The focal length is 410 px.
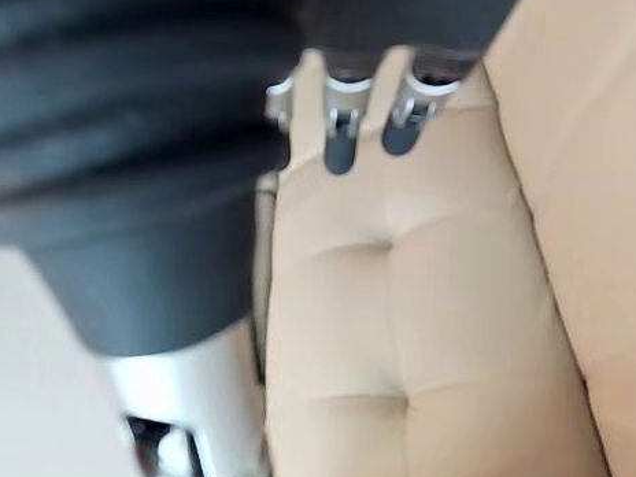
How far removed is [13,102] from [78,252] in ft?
0.068

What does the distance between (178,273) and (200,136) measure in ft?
0.068

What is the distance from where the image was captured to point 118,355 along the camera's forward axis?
0.063 meters

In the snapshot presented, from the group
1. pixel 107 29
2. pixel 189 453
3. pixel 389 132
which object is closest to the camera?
pixel 107 29

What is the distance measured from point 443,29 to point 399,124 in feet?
0.280

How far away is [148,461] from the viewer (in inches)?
2.81

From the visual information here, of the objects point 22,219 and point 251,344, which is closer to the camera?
point 22,219

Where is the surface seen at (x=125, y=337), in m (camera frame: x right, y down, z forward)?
(-0.031, 0.016, 0.062)

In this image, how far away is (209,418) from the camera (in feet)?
0.234

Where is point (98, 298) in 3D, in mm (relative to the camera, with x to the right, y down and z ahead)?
(-34, 9, 59)

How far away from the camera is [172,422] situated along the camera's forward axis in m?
0.068

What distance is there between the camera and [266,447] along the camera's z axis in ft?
0.281

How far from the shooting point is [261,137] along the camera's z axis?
63 millimetres

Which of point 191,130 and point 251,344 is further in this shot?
point 251,344

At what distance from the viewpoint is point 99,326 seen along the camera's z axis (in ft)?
0.203

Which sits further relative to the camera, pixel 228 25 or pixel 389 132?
pixel 389 132

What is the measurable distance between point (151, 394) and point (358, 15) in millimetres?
79

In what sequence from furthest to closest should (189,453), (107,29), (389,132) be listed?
(389,132)
(189,453)
(107,29)

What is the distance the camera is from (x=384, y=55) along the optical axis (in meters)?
0.096

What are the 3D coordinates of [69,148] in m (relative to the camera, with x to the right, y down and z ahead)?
(-0.033, -0.012, 0.053)

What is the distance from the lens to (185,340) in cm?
6.5

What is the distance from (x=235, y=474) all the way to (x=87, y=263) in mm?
51

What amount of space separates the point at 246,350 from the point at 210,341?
0.010 m
